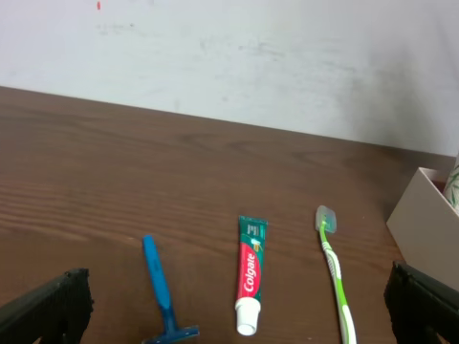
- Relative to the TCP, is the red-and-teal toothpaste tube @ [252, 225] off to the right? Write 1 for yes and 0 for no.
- 1
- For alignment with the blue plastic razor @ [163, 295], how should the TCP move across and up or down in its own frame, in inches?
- 2.3 in to the left, 5.3 in down
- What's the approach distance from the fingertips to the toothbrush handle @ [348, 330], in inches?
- 4.3 in
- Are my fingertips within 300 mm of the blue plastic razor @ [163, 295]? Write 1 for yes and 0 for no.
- 1
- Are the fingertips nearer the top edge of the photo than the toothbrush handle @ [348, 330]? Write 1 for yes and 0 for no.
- 1
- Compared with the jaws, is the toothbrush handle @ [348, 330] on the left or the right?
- Right
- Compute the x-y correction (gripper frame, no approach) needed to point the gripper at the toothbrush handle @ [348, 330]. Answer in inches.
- 3.9 in to the right, 6.5 in down
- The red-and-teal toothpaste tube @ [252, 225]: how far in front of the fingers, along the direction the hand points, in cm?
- 21.9 cm
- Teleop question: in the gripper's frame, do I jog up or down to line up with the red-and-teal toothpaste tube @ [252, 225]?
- Down
